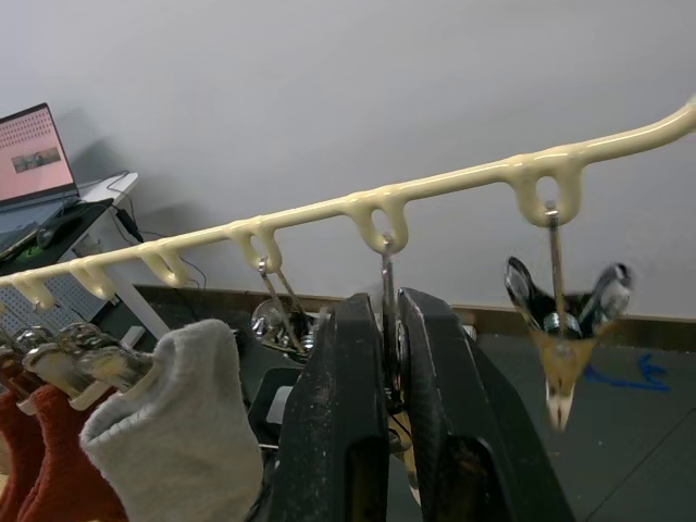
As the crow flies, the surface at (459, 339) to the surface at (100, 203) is 111.0 centimeters.
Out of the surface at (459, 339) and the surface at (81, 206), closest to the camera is the surface at (459, 339).
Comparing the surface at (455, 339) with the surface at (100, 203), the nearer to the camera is the surface at (455, 339).
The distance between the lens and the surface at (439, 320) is 8.0 centimeters.
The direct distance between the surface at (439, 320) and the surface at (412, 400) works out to 1.6 centimeters.
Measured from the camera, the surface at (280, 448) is 6.1 centimeters away.
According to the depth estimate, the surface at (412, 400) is 7.7 centimeters from the camera.
